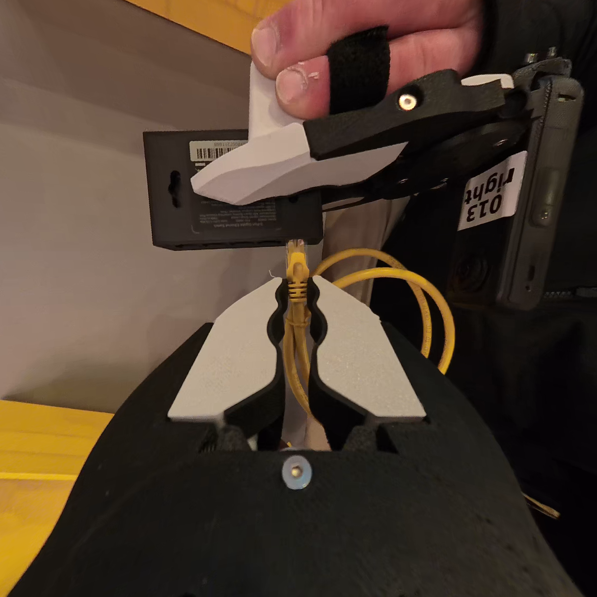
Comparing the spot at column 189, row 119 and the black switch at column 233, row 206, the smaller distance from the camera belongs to the black switch at column 233, row 206.
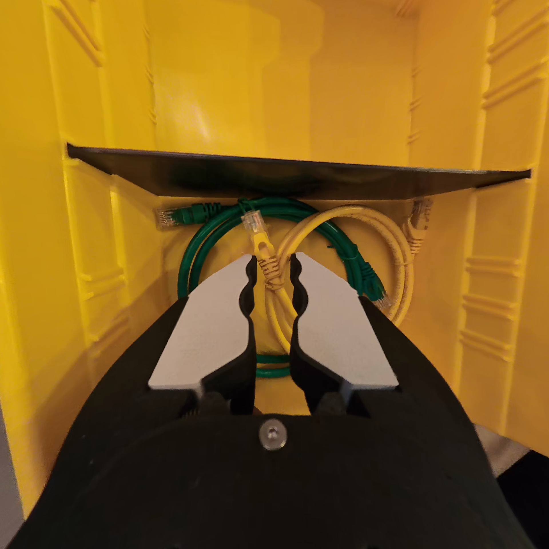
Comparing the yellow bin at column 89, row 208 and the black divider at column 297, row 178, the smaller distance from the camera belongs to the yellow bin.
